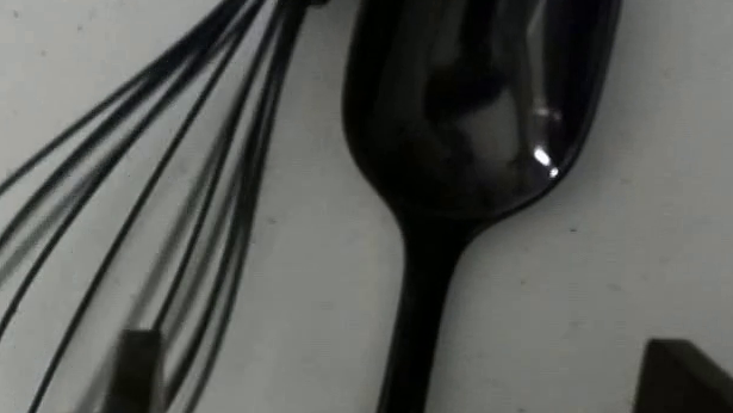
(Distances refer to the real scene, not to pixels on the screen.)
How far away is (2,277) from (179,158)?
5.5 centimetres

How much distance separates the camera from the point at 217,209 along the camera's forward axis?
0.692ft

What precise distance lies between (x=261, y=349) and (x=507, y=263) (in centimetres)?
6.2

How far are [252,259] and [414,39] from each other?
68mm

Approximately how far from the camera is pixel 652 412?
0.531ft

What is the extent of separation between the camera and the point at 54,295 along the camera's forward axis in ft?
0.692

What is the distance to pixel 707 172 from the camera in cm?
21.2

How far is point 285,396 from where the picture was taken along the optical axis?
213 mm

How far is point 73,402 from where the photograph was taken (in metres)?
0.213

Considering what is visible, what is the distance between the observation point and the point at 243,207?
211mm

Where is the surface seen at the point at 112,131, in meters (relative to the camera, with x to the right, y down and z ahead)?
(-0.062, -0.018, 0.209)

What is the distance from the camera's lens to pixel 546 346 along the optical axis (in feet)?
0.702

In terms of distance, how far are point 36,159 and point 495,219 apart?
11.0cm

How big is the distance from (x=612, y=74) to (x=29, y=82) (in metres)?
0.138

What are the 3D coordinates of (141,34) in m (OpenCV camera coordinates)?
(-0.054, -0.042, 0.209)

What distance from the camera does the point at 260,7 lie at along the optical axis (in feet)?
0.684

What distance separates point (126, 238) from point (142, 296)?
15 millimetres

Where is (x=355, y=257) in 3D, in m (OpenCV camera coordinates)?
(-0.003, 0.012, 0.212)
